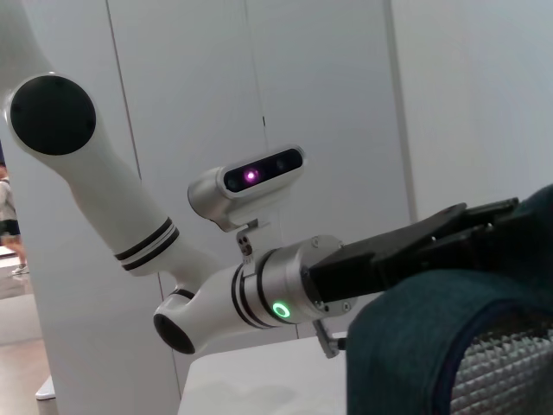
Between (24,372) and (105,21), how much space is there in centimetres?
205.0

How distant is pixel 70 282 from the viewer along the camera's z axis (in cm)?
143.4

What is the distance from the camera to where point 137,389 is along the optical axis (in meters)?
1.469

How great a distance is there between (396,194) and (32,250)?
3.227 feet

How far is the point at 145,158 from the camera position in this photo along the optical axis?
1.381m

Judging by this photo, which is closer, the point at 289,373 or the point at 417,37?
the point at 289,373

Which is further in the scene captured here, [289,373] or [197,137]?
[197,137]

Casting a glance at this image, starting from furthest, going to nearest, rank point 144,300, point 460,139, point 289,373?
1. point 144,300
2. point 460,139
3. point 289,373

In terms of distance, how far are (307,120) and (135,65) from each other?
46.7cm

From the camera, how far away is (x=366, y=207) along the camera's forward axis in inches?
53.16

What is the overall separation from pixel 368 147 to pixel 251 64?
1.199 ft

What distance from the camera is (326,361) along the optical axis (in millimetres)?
639

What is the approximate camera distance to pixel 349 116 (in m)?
1.332

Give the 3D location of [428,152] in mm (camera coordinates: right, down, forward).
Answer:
(327, -127, 1175)

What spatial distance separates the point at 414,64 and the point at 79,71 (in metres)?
0.846

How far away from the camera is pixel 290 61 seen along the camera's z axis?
1.331 m

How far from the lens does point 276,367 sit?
641 mm

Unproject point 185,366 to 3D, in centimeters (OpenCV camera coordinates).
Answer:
(-26.4, 42.9, 143.6)

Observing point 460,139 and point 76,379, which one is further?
point 76,379

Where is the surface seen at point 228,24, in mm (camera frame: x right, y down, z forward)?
(-136, -468, 1334)

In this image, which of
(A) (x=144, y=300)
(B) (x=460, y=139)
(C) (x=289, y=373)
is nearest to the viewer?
(C) (x=289, y=373)

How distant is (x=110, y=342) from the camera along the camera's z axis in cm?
145.2

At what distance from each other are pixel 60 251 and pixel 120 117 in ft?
1.310
